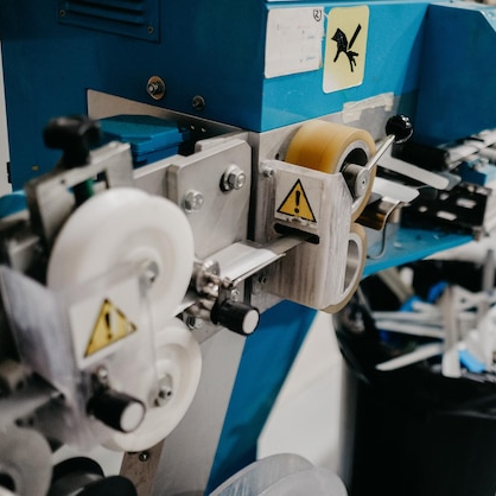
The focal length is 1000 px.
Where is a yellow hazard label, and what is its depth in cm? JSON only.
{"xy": [345, 48], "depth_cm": 136.6}
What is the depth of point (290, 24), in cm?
126.1
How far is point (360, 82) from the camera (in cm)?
141.8
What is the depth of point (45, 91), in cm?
140.3
